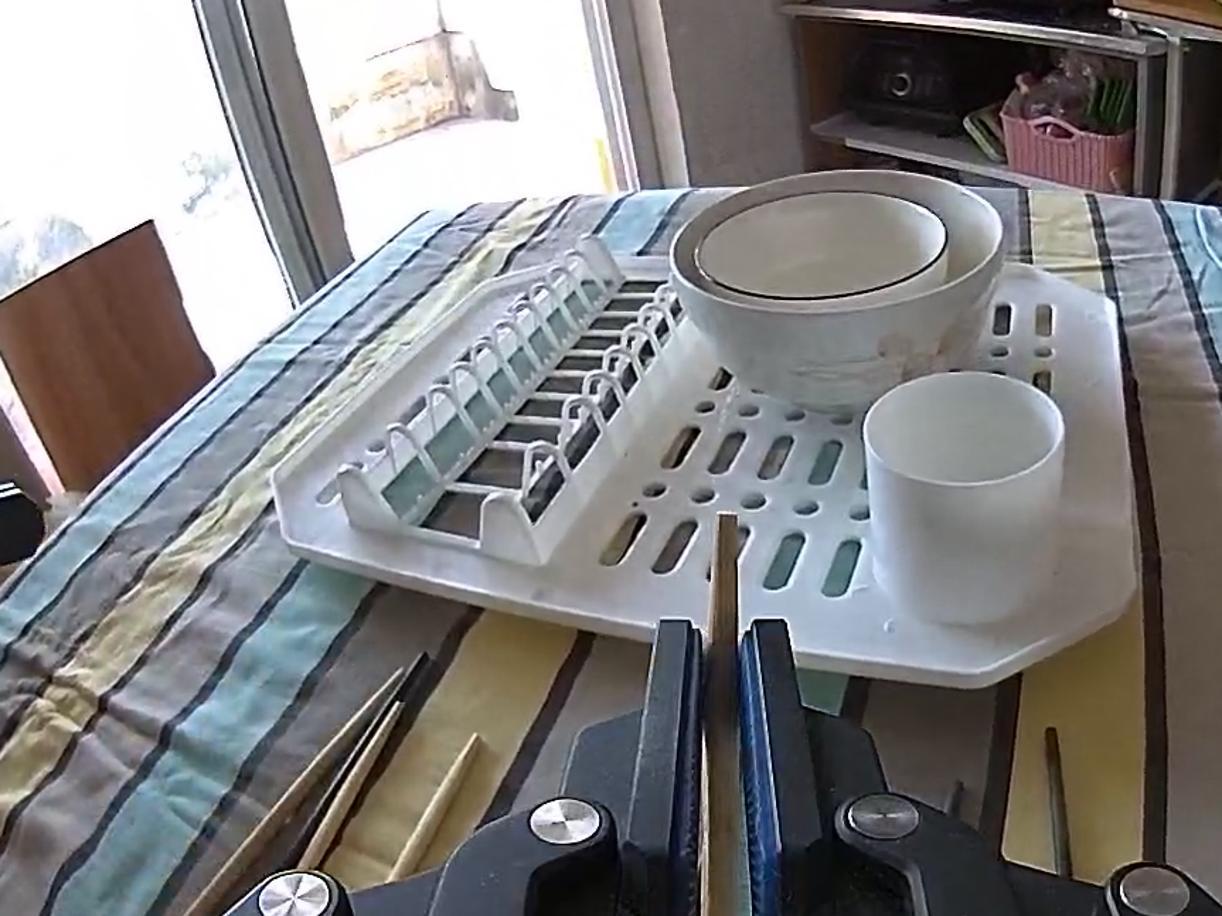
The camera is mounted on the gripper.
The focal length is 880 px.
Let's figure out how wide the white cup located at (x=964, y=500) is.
2.5 in
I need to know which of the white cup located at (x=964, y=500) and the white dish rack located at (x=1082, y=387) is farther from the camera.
the white dish rack
